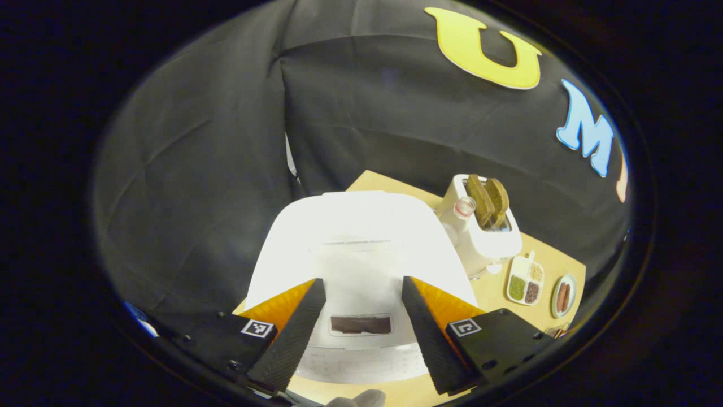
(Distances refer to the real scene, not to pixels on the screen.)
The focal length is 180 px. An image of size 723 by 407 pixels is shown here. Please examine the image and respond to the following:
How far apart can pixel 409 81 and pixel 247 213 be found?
31.39 inches

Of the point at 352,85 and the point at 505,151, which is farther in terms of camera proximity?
the point at 352,85

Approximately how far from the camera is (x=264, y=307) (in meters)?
0.09

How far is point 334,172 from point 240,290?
0.88 meters

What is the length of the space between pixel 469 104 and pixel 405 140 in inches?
9.28

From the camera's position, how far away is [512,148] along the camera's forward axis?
0.36 metres

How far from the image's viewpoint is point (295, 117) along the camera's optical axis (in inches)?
23.28

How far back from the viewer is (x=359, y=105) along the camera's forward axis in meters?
0.47

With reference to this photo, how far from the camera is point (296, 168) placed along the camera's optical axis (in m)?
0.84

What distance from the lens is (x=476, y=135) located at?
0.39 m

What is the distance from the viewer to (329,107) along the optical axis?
0.51 m

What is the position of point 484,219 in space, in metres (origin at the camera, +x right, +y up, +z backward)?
(0.220, -0.029, -0.271)

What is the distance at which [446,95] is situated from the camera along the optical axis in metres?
0.35

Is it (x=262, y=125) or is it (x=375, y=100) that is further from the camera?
(x=262, y=125)

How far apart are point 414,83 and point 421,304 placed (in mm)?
519

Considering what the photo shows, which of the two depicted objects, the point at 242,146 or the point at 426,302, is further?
the point at 242,146

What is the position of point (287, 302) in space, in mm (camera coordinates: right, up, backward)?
(-53, -78, -102)

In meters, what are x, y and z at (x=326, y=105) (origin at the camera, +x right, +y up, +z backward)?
(-0.123, 0.378, -0.507)

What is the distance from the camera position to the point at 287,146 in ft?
2.37

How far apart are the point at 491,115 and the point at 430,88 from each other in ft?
0.60

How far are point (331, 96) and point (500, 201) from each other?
566 mm

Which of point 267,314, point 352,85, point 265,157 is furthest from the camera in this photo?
point 265,157

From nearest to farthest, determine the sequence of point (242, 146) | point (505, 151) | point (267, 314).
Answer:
point (267, 314) → point (505, 151) → point (242, 146)
